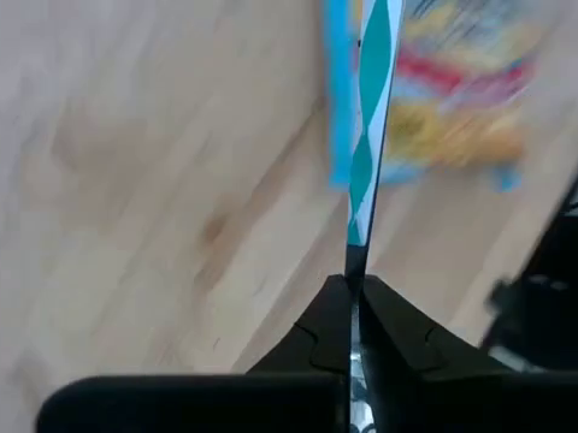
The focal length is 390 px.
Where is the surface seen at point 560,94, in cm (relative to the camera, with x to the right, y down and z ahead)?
(21.3, -9.6, 29.2)

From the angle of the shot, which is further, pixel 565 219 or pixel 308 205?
pixel 565 219

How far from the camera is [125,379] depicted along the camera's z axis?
3.6cm

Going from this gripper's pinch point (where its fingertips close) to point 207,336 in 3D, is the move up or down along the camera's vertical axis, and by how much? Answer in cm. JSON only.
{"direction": "down", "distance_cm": 4.3}

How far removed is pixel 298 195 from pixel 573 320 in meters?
0.276

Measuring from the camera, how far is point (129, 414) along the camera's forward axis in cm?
3.6

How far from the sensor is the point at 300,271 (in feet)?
0.732

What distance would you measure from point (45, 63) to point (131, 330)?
0.397 feet

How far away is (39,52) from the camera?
0.158m

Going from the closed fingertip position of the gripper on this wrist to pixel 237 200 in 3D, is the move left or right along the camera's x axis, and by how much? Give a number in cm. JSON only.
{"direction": "left", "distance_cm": 4.3}

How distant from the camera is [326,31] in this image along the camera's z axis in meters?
0.201

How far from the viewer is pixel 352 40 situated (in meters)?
0.190

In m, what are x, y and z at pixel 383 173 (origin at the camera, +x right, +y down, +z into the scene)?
(0.047, -0.021, 0.190)

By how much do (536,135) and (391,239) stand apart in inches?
6.04

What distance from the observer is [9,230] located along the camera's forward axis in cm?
16.4

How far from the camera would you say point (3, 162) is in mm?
159

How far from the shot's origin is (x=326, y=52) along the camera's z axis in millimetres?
204

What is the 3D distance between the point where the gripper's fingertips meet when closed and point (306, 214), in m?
0.112

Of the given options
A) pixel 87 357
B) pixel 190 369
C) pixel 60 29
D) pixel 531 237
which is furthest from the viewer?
pixel 531 237

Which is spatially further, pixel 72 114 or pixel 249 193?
pixel 249 193

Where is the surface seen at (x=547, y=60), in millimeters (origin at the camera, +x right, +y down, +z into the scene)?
(194, -117, 280)

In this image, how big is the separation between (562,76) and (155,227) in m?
0.316

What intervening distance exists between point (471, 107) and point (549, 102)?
14.5 centimetres

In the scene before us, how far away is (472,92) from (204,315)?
0.593 ft

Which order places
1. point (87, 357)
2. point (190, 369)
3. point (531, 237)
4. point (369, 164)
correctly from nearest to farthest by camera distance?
point (369, 164)
point (87, 357)
point (190, 369)
point (531, 237)

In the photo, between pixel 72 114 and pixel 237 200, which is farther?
pixel 237 200

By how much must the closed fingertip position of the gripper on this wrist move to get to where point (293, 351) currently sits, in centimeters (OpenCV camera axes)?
(-1.6, 0.2, -4.4)
